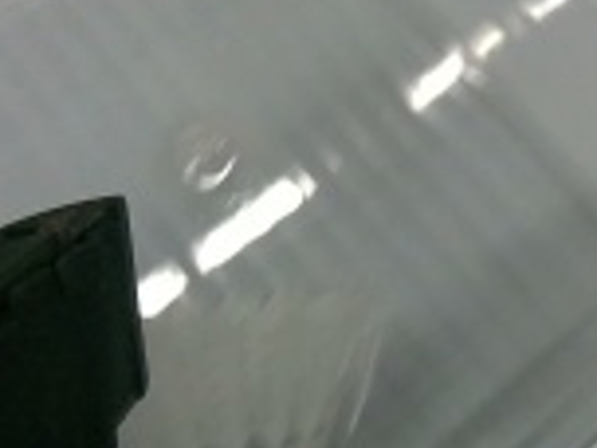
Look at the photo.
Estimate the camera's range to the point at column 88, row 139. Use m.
0.247 meters
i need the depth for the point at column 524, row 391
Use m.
0.210 meters
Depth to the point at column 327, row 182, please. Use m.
0.233 meters
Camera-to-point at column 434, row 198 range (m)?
0.227 meters
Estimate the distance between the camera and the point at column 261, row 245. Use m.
0.230 meters
